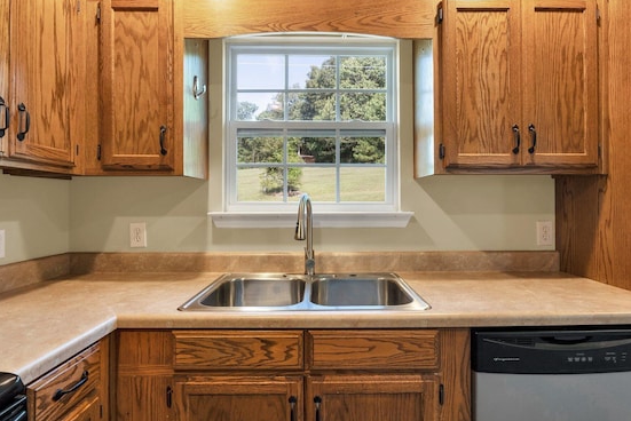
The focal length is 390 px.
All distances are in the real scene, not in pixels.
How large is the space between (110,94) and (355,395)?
146 cm

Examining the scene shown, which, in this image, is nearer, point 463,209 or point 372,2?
point 372,2

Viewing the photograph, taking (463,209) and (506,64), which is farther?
(463,209)

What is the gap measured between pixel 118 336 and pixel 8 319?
31 cm

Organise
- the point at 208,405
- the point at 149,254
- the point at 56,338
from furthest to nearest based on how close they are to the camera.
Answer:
1. the point at 149,254
2. the point at 208,405
3. the point at 56,338

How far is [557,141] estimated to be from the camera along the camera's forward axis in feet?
5.21

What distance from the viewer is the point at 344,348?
126 centimetres

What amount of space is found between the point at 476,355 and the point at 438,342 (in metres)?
0.12

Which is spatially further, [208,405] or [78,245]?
[78,245]

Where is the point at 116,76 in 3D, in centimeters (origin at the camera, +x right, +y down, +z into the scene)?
(-81, -55, 158)

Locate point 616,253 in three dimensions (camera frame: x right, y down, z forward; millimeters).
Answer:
(1227, 174, 1570)

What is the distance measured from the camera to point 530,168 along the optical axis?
160 centimetres

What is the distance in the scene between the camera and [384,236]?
6.42ft

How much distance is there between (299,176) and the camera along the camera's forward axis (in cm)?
207

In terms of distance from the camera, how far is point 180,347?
1257 millimetres

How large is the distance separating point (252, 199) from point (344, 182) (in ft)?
1.61

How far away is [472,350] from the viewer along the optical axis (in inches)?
49.6

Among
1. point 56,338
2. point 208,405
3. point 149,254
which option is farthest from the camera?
point 149,254

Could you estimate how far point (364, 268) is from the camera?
1922mm

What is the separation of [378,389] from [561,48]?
1.52m

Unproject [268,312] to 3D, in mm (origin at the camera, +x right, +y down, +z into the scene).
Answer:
(-151, 330, 1273)

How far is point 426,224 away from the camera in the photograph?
1.95m

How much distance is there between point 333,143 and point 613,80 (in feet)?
4.06
